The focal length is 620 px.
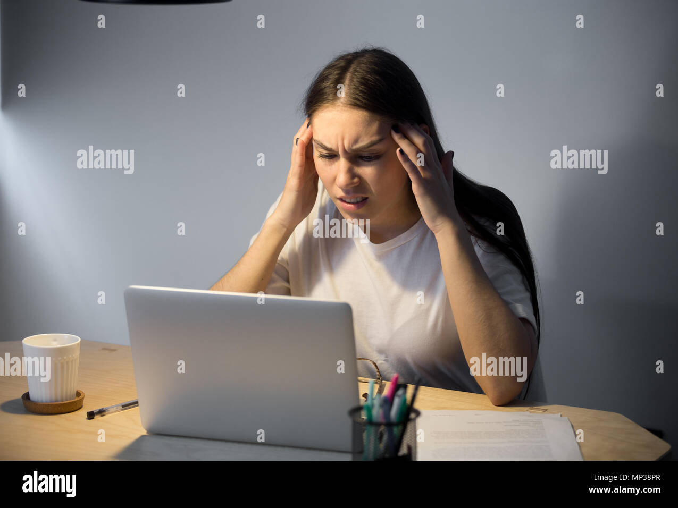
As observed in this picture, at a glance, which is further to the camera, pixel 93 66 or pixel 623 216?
pixel 93 66

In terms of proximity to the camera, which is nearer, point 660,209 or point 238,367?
point 238,367

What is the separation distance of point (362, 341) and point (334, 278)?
0.20 meters

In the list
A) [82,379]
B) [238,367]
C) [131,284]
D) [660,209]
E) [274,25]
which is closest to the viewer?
[238,367]

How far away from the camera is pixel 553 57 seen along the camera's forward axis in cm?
195

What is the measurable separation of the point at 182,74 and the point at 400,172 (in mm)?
1439

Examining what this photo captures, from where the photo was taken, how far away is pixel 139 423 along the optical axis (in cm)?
111

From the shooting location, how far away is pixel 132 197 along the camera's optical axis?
2.68 meters

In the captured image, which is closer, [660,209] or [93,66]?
[660,209]

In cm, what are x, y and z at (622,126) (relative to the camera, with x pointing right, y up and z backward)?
(87, 39, -189)

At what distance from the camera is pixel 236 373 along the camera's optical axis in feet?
3.20

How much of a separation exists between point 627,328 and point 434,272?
2.68 feet

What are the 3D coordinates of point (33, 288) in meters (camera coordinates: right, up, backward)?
(-1.37, -0.16, -2.79)

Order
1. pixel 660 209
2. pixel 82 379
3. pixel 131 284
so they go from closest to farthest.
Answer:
pixel 82 379 → pixel 660 209 → pixel 131 284

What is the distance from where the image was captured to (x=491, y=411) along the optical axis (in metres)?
1.17

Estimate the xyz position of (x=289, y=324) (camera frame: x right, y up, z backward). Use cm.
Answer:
(-7, -11, -94)

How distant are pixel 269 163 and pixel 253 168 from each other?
0.07 meters

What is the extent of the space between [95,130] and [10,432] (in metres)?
1.89

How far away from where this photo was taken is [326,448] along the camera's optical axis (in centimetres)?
98

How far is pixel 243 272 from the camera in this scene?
5.20 feet

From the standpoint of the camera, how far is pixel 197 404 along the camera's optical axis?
1014 millimetres

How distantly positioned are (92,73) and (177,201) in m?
0.67

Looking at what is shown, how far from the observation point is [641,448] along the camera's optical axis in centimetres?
103
